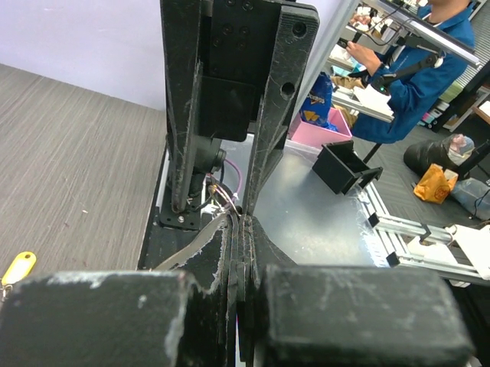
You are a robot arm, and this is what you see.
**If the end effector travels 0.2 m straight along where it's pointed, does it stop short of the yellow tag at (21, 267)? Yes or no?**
no

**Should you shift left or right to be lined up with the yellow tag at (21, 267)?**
left

